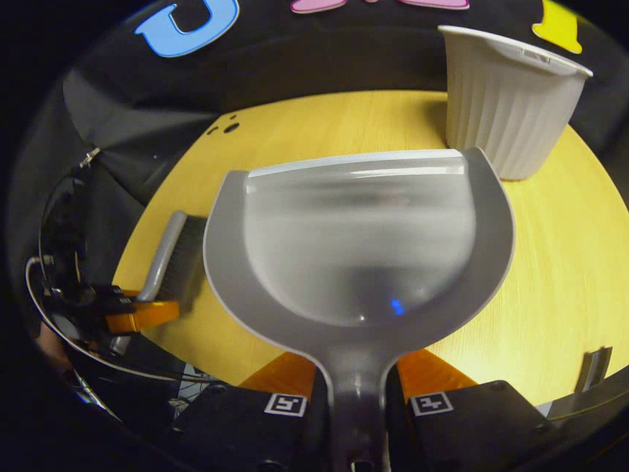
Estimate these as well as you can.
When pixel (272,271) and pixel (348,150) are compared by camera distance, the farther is pixel (348,150).
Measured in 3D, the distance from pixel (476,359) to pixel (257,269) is 0.199 meters.
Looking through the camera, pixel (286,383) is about 0.088 meters away.
